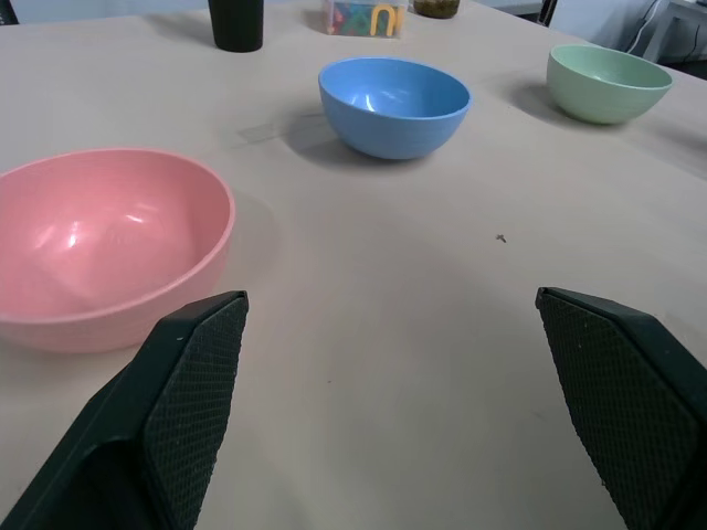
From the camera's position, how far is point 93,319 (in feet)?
0.57

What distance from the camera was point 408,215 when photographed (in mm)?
334

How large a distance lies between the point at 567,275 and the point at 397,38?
1.725ft

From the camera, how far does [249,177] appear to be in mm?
352

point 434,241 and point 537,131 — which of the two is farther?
point 537,131

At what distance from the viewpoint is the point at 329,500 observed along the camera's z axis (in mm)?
182

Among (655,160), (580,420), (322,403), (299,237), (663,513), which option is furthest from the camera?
(655,160)

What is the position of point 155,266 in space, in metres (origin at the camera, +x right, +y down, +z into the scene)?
(-0.117, 0.000, 0.256)

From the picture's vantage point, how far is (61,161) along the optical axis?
25.4cm

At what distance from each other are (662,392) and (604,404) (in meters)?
0.01

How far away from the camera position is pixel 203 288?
213mm

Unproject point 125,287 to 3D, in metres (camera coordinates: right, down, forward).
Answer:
(-0.128, 0.012, 0.243)

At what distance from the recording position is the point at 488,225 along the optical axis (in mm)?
334

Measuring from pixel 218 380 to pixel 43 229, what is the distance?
241mm

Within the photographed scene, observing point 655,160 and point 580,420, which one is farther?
point 655,160

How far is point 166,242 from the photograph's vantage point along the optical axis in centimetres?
27.0

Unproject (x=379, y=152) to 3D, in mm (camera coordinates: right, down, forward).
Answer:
(22, -96, 365)

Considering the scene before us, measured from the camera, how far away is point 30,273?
0.785 ft

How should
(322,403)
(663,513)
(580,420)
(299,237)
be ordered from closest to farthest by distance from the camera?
(663,513) → (580,420) → (322,403) → (299,237)

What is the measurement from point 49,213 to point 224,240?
128mm

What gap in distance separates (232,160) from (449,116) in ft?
0.59

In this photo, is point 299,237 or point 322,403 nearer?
point 322,403
